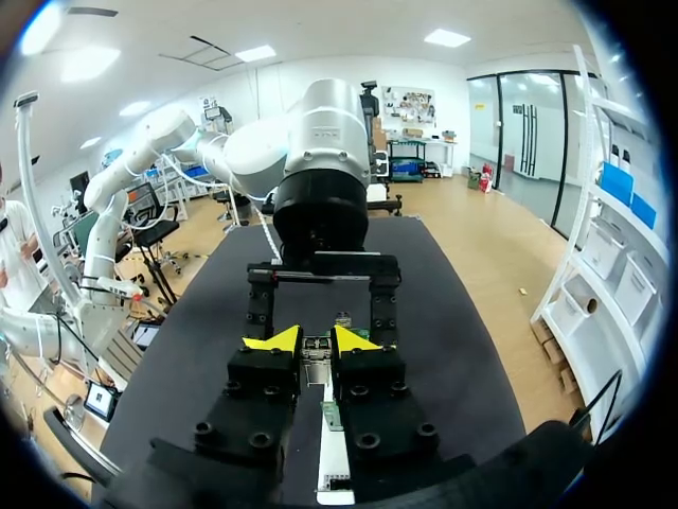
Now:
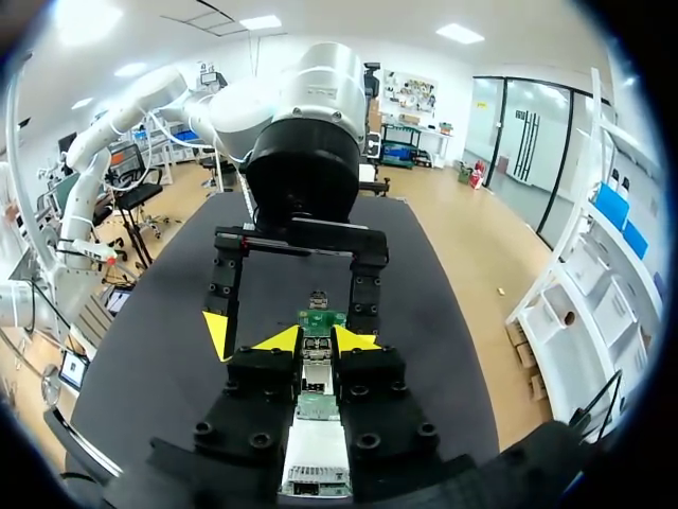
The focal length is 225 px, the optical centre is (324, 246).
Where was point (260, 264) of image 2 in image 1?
[289, 293]
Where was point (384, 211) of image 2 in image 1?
[398, 231]
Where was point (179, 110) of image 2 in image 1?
[192, 151]
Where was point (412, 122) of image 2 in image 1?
[416, 135]
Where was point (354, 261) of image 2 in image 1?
[371, 283]
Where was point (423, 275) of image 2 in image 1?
[441, 287]
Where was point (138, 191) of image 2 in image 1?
[156, 229]
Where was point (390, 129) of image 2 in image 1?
[395, 146]
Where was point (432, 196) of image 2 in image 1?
[445, 207]
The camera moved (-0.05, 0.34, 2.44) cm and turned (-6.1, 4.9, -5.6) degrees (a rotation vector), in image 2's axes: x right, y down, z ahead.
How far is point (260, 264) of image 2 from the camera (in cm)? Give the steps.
In image 1: (289, 293)
Lens distortion: small
Without the rotation = (289, 293) rotated by (6.1, -4.9, 5.6) degrees = (266, 265)
Parallax in x = 266 − 260 = 6 px, too small to triangulate
Depth ≈ 44.7 cm
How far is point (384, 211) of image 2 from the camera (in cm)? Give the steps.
In image 1: (398, 231)
Lens distortion: small
Without the rotation = (398, 231) rotated by (6.1, -4.9, 5.6) degrees = (380, 214)
Parallax in x = 380 − 384 = -4 px, too small to triangulate
Depth ≈ 65.1 cm
